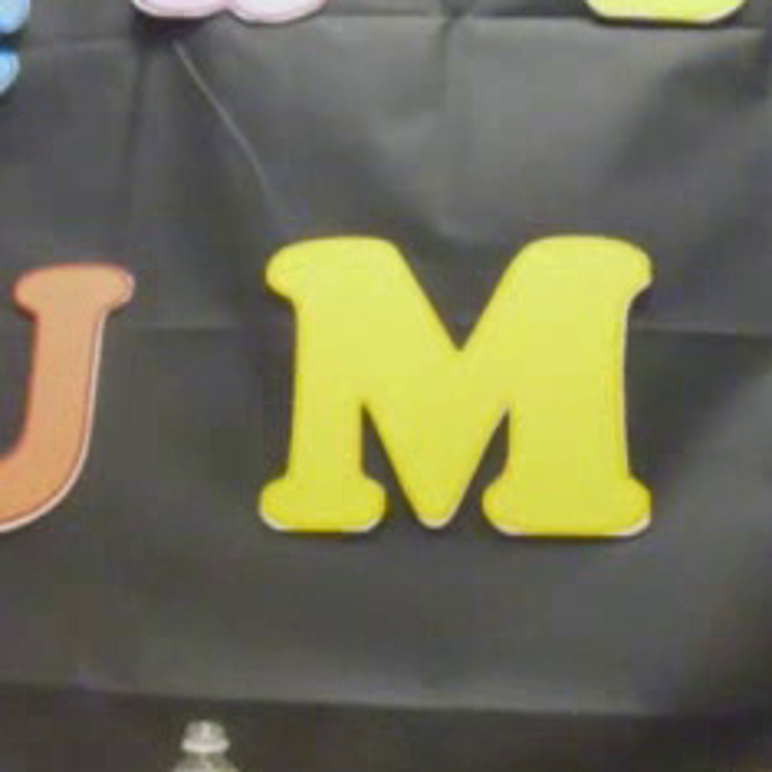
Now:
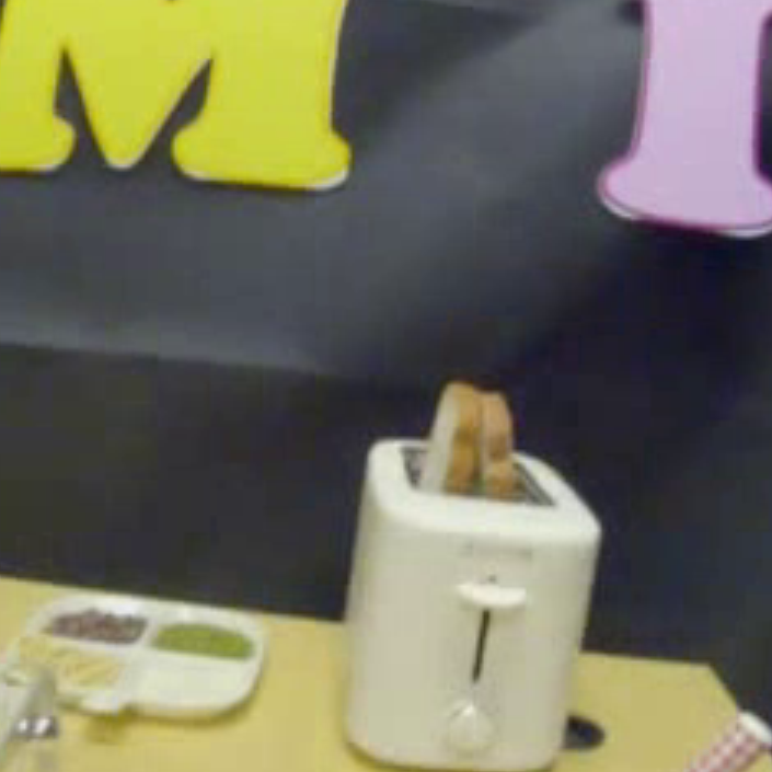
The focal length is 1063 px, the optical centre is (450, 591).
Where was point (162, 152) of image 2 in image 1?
[474, 509]
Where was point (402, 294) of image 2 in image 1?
[716, 630]
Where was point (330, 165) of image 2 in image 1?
[633, 512]
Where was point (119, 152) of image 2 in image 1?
[432, 511]
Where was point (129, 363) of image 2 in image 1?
[473, 710]
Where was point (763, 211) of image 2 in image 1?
out of view
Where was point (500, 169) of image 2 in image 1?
out of view
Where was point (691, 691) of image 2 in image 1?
out of view
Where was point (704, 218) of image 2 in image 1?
out of view
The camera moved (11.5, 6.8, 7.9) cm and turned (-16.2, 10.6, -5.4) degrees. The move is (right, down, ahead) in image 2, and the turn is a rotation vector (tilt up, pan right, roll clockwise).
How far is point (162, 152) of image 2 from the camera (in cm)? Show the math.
In image 1: (474, 509)
Lens distortion: too large to triangulate
Estimated depth ≈ 77.9 cm
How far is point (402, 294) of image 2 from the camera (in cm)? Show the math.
In image 1: (716, 630)
Lens distortion: too large to triangulate
Estimated depth ≈ 84.0 cm
